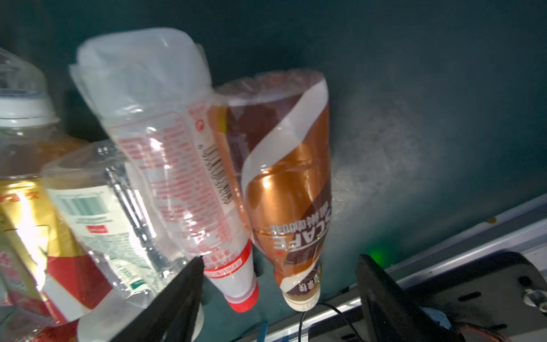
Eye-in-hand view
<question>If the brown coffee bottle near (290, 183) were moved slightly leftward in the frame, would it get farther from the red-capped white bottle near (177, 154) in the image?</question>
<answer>no</answer>
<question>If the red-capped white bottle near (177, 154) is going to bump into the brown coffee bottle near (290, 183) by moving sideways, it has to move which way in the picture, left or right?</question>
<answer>right</answer>
